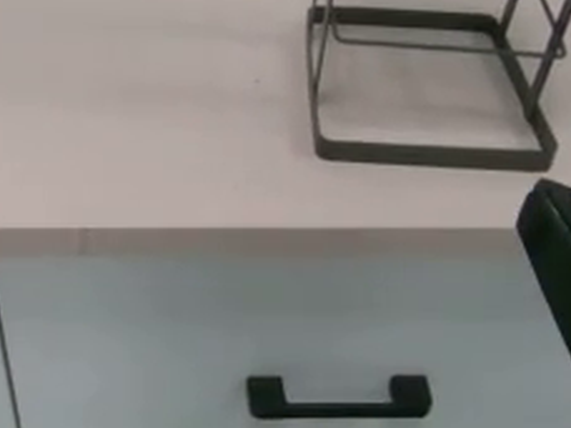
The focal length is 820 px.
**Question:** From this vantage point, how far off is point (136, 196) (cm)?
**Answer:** 38.2 cm

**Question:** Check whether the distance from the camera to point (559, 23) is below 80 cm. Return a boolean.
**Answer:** True

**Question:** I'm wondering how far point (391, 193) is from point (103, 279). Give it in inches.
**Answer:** 5.7 in

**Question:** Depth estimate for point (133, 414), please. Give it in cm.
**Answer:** 46.9 cm

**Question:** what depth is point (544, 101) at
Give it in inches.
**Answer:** 19.4 in

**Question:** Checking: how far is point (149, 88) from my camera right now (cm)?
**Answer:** 46.3 cm

